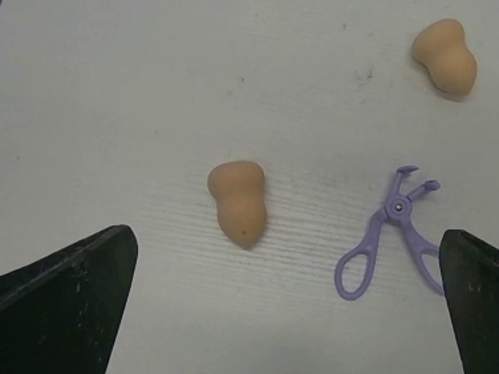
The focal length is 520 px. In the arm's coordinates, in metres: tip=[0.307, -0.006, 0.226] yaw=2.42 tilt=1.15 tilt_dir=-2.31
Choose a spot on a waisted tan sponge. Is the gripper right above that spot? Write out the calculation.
Waisted tan sponge: pixel (239, 200)
Where the gripper would land: (279, 286)
Error right in the picture ≈ -0.027 m
Error up in the picture ≈ 0.052 m
Picture right, in the arm's axes = (cos(yaw), sin(yaw)) = (cos(2.42), sin(2.42)) = (-0.751, 0.661)
Picture up, in the arm's axes = (-sin(yaw), cos(yaw)) = (-0.661, -0.751)
Move = error right × picture right + error up × picture up = -0.027 × (-0.751, 0.661) + 0.052 × (-0.661, -0.751) = (-0.014, -0.057) m
Target = tip + move = (0.307, -0.006) + (-0.014, -0.057) = (0.293, -0.063) m
Length of the move = √((-0.014)² + (-0.057)²) = 0.059 m
Lined up (within 0.02 m)? 0.059 ≥ 0.02, so no
